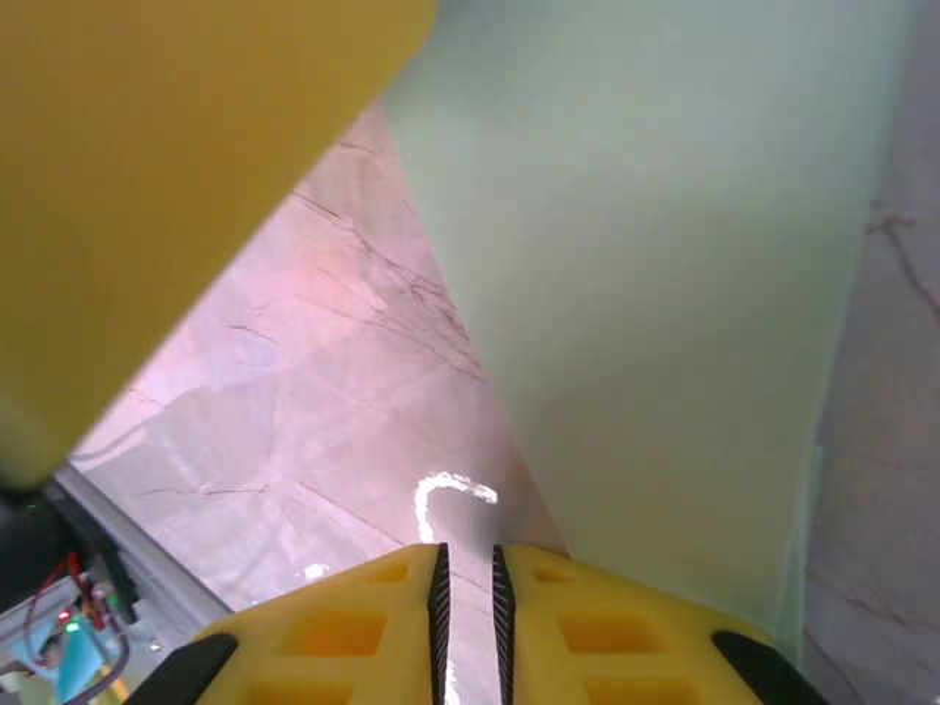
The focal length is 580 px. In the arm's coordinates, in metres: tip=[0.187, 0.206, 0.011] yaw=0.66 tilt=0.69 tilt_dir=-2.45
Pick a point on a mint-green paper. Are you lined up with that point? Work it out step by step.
Mint-green paper: pixel (641, 175)
Where the gripper would land if lowered vertically: (492, 553)
Offset right in the picture: about 0.019 m
Offset up in the picture: about 0.064 m
Picture right, in the arm's axes = (cos(yaw), sin(yaw)) = (cos(0.66), sin(0.66)) = (0.790, 0.613)
Picture up, in the arm's axes = (-sin(yaw), cos(yaw)) = (-0.613, 0.790)
Move = offset right * picture right + offset up * picture up = 0.019 * (0.790, 0.613) + 0.064 * (-0.613, 0.790) = (-0.024, 0.062) m
New position = tip + move = (0.187, 0.206) + (-0.024, 0.062) = (0.163, 0.268) m
Distance to move = sqrt((-0.024)^2 + 0.062^2) = 0.066 m
Lined up (within 0.02 m)? 0.066 >= 0.02, so no
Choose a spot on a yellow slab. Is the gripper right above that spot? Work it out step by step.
Yellow slab: pixel (162, 124)
Where the gripper would land if lowered vertically: (492, 553)
Offset right in the picture: about 0.015 m, after correcting for the viewing angle (in raw pixels, the point is left of the landing spot)
Offset up in the picture: about 0.072 m
Picture right, in the arm's axes = (cos(yaw), sin(yaw)) = (cos(0.66), sin(0.66)) = (0.790, 0.613)
Picture up, in the arm's axes = (-sin(yaw), cos(yaw)) = (-0.613, 0.790)
Move = offset right * picture right + offset up * picture up = 0.015 * (0.790, 0.613) + 0.072 * (-0.613, 0.790) = (-0.032, 0.066) m
New position = tip + move = (0.187, 0.206) + (-0.032, 0.066) = (0.155, 0.272) m
Distance to move = sqrt((-0.032)^2 + 0.066^2) = 0.073 m
Lined up (within 0.02 m)? 0.073 >= 0.02, so no
